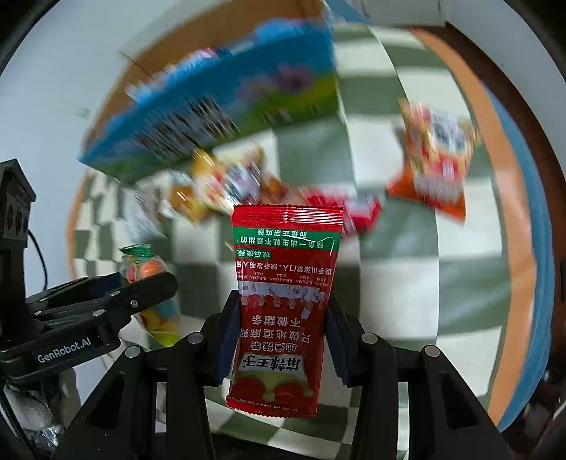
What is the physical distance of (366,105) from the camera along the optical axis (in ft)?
0.68

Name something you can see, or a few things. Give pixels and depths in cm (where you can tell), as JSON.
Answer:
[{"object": "green band", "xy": [285, 239]}, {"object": "orange packet", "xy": [435, 155], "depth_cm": 15.3}, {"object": "candy bag", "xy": [148, 268]}]

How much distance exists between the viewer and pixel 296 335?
0.328ft

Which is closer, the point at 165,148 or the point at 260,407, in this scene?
the point at 260,407

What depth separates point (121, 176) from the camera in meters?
0.28

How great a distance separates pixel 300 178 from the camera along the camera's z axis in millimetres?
226

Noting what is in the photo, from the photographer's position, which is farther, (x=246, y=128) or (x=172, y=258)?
(x=172, y=258)

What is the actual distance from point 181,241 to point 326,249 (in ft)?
0.78

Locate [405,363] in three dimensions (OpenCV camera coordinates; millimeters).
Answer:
(47, 47, 62)

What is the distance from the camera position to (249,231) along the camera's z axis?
10.2cm

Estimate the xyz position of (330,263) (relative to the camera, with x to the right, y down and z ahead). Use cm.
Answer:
(2.3, 1.1, 9.9)

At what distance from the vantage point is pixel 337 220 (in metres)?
0.10

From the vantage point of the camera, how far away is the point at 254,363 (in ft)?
0.32

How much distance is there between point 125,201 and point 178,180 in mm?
144

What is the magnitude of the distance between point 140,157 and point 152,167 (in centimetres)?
3.4

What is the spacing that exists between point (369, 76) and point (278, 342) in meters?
0.30

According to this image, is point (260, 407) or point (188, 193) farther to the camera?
point (188, 193)

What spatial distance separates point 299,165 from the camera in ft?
0.75
